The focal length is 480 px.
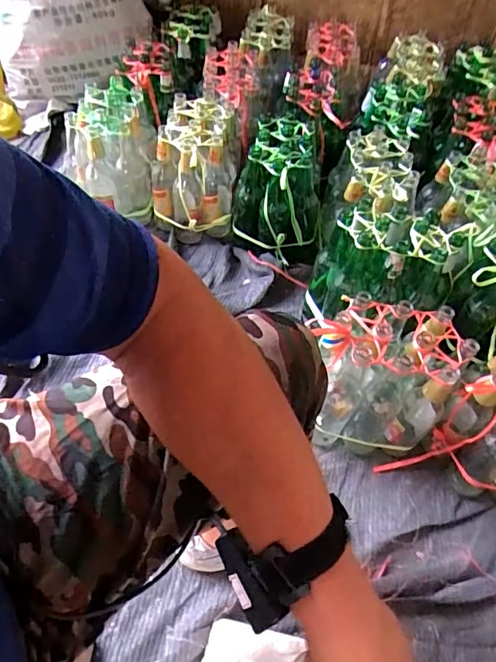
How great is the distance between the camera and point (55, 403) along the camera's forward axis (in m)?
0.410

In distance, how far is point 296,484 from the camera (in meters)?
0.315

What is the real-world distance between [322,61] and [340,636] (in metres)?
1.402

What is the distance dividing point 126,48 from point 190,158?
47.7 centimetres

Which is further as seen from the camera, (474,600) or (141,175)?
(141,175)

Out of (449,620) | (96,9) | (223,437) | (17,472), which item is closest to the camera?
(223,437)

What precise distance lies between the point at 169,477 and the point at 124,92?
3.400 ft

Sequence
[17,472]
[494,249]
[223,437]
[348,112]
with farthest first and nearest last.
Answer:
[348,112]
[494,249]
[17,472]
[223,437]

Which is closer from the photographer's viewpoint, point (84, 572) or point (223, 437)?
point (223, 437)

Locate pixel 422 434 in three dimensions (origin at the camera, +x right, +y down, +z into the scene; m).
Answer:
(0.315, 0.186, 0.862)

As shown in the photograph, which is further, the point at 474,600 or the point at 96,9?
the point at 96,9

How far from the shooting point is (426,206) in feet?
3.713

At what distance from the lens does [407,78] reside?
1307 millimetres

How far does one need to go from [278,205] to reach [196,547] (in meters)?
0.714

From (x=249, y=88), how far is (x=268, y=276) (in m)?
0.484

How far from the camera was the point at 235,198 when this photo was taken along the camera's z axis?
44.50 inches

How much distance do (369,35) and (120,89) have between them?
0.846 m

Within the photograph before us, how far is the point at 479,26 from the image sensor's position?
4.745 ft

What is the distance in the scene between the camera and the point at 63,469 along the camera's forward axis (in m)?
0.385

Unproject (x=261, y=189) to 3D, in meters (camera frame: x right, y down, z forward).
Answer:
(0.033, -0.330, 1.114)

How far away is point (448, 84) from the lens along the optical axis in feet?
4.409

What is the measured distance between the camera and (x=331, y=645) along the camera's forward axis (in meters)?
0.298

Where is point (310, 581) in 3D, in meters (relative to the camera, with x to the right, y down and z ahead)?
(0.039, 0.157, 0.299)
